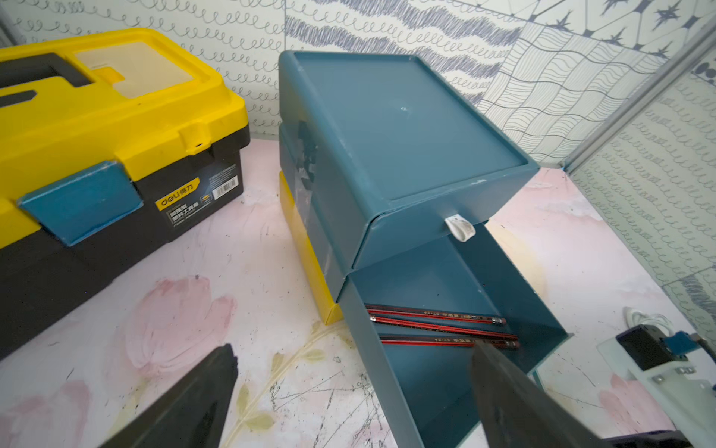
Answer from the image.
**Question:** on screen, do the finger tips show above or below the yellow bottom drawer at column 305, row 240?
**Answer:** The finger tips appear below the yellow bottom drawer at column 305, row 240 in the image.

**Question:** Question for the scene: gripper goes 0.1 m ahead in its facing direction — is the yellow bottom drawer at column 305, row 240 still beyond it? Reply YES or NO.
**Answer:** YES

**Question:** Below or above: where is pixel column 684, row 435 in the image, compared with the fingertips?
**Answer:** In the image, pixel column 684, row 435 is below the fingertips.

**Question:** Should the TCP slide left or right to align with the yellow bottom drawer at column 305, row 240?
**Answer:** Left, that's it.

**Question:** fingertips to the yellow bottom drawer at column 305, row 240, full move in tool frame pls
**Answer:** Go 0.058 m to the left, 0.075 m down and 0.203 m forward.

